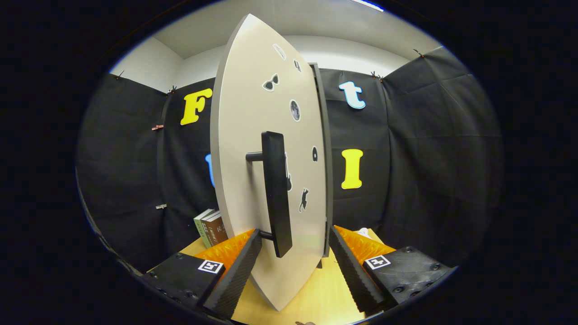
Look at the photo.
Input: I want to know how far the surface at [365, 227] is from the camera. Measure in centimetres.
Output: 101.6 cm
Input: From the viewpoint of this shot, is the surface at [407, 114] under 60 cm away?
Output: No
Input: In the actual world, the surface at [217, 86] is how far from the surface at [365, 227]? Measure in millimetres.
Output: 1293 mm
